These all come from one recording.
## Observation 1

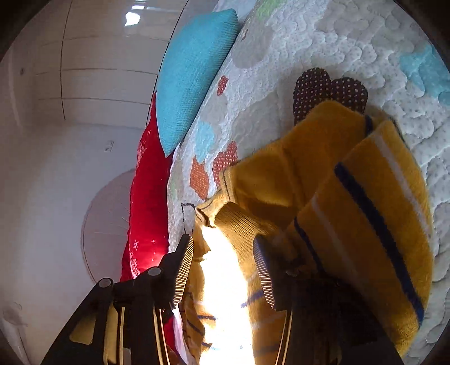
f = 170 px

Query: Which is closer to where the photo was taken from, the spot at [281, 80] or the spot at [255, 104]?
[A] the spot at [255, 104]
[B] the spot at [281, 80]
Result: [B]
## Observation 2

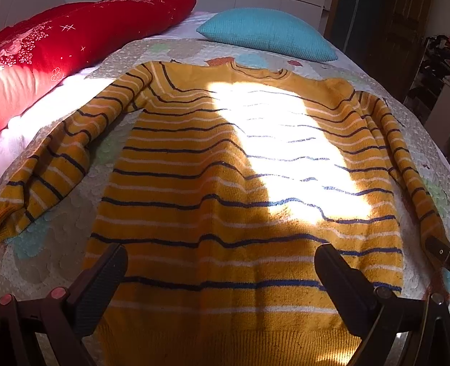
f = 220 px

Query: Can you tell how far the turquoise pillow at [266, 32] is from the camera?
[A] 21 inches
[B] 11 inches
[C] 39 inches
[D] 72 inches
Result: [A]
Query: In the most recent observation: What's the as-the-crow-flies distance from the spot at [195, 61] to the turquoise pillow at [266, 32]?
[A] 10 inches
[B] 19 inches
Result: [A]
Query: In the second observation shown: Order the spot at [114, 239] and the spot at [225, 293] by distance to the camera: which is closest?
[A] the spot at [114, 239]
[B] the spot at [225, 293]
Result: [B]
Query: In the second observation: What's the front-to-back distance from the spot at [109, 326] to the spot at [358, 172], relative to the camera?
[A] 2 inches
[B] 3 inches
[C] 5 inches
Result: [C]
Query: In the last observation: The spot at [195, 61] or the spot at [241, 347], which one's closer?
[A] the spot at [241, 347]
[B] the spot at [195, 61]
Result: [A]
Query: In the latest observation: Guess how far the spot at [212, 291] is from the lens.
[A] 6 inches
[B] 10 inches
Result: [A]
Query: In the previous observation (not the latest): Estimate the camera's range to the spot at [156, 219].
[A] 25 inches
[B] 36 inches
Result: [A]
